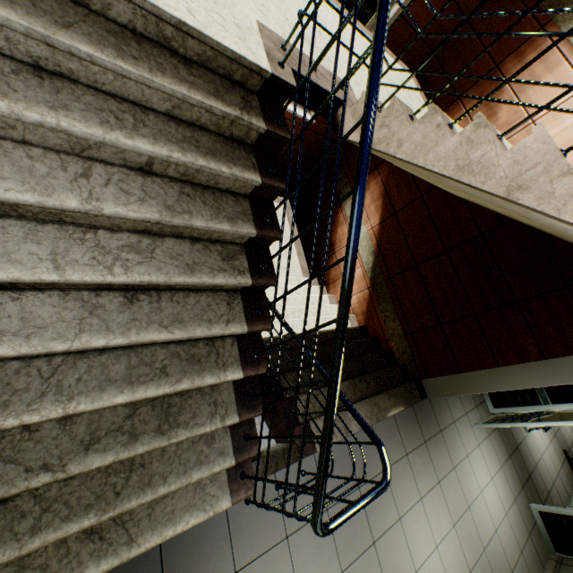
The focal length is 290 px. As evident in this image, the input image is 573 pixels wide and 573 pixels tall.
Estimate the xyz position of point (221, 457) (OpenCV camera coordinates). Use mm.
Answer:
(-474, 1245, 2092)

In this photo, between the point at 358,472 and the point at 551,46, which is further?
the point at 358,472

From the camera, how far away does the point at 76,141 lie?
135cm

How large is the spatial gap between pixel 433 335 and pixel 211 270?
3909mm

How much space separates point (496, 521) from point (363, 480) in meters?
3.86

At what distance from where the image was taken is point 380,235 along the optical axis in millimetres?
5195

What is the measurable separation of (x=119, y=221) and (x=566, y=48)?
5.11m

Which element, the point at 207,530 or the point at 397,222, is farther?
the point at 397,222

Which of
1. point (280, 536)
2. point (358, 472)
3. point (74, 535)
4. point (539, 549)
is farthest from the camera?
point (539, 549)

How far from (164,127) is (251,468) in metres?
2.53

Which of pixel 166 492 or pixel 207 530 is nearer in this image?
pixel 166 492

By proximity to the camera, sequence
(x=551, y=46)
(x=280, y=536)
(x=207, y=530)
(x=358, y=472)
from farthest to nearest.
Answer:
1. (x=358, y=472)
2. (x=280, y=536)
3. (x=207, y=530)
4. (x=551, y=46)

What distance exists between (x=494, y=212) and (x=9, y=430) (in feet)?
16.8

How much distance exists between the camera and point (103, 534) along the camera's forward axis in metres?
1.71

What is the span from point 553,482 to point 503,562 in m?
3.18

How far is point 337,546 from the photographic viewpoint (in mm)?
2715

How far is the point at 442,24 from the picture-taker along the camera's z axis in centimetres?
416

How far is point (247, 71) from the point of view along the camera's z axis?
1805 mm

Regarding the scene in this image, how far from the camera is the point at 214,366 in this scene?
196 centimetres

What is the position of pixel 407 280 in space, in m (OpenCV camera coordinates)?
(2.03, -0.10, 4.79)

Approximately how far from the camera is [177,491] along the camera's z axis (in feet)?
6.57

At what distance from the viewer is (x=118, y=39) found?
4.60ft

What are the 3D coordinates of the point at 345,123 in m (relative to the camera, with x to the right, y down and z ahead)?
(0.49, -1.37, 2.41)
